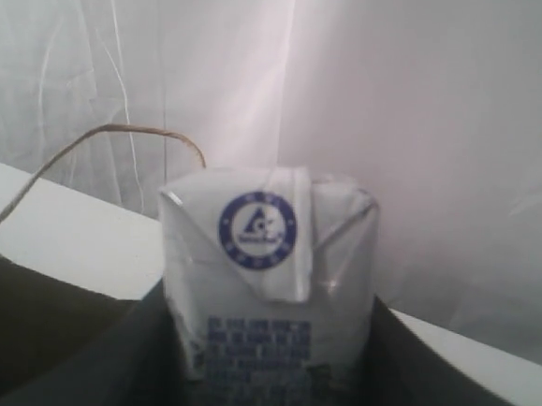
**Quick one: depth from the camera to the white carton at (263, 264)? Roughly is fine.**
Looks like 0.08m.

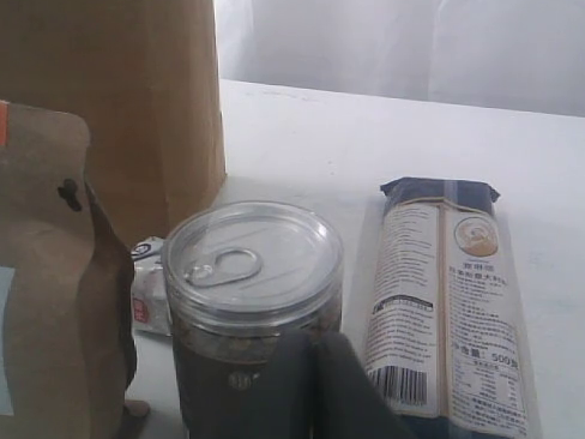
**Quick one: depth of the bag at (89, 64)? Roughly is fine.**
Looks like 0.33m.

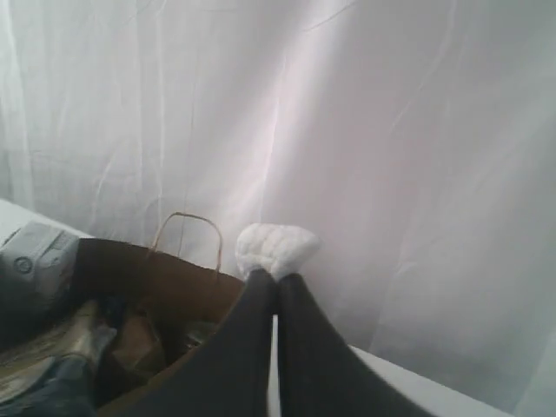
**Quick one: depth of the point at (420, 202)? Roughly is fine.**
Looks like 0.64m.

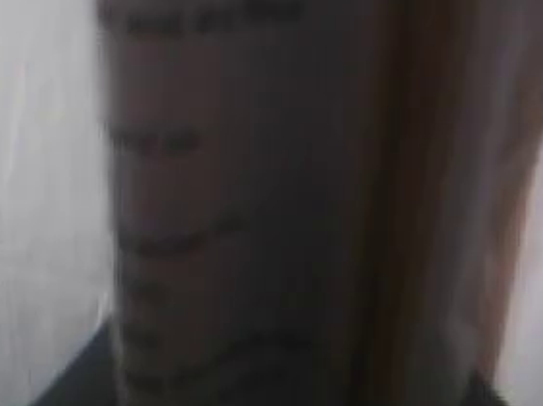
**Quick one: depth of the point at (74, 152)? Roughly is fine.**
Looks like 0.67m.

